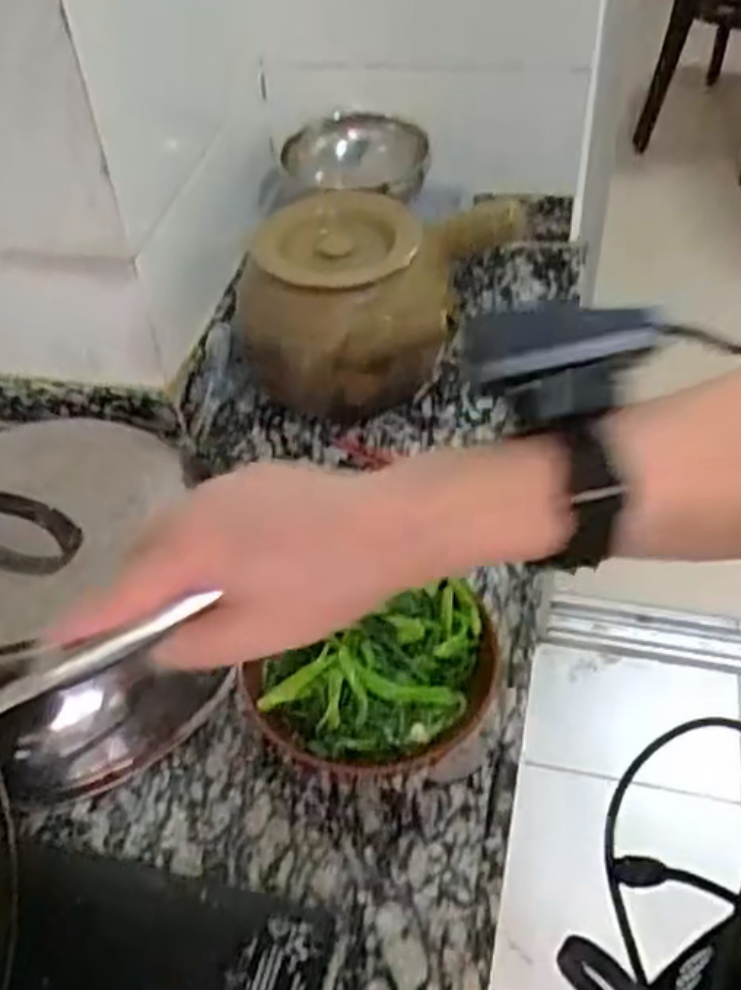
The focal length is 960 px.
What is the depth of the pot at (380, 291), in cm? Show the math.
Opposite edges: (254, 233), (524, 233)
True size ≈ 22.6 cm
Apparent size = 524 − 254 = 270 px
Distance from the camera = focal length × true size ÷ apparent size = 960 × 22.6 ÷ 270 = 80.4 cm
